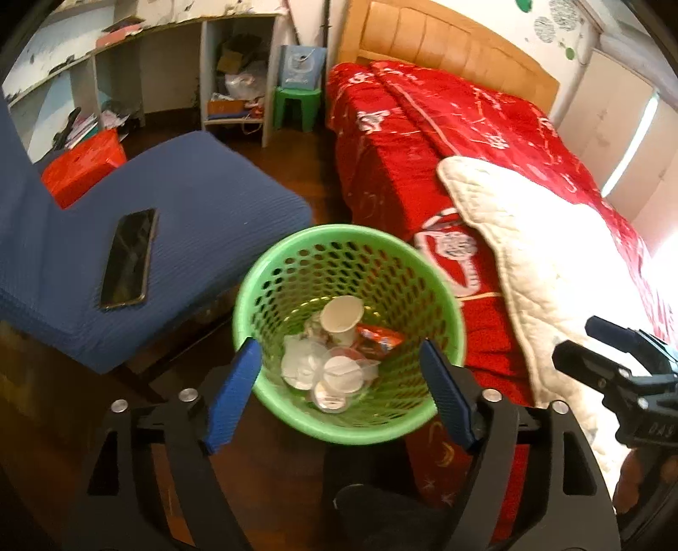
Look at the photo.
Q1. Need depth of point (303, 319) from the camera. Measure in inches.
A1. I'd say 18.8 inches.

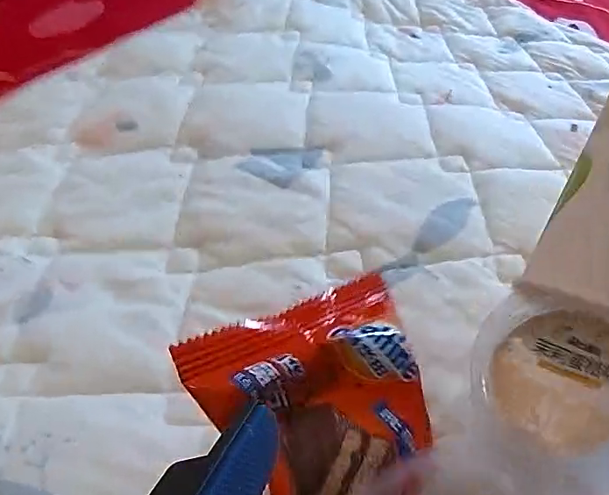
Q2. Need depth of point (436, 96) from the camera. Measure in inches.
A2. I'd say 14.2 inches.

